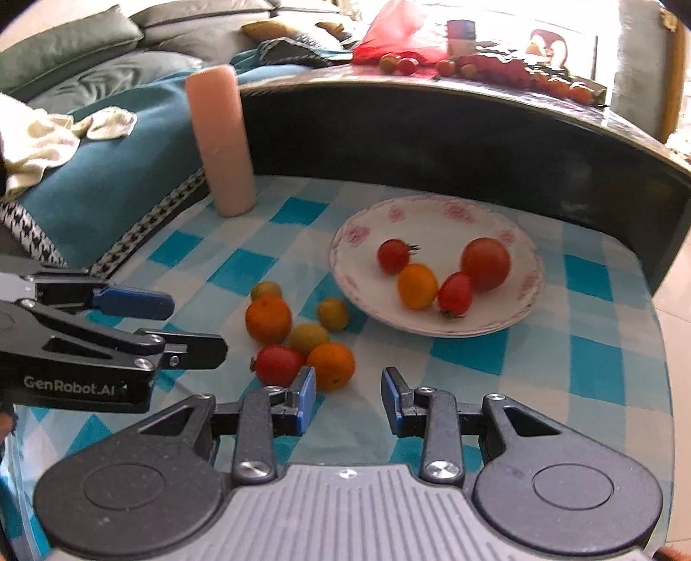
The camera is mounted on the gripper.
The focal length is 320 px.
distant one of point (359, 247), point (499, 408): Point (359, 247).
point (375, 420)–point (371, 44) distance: 81 cm.
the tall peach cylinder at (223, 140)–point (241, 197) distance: 8 cm.
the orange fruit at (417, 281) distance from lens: 24 cm.
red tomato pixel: (279, 365)
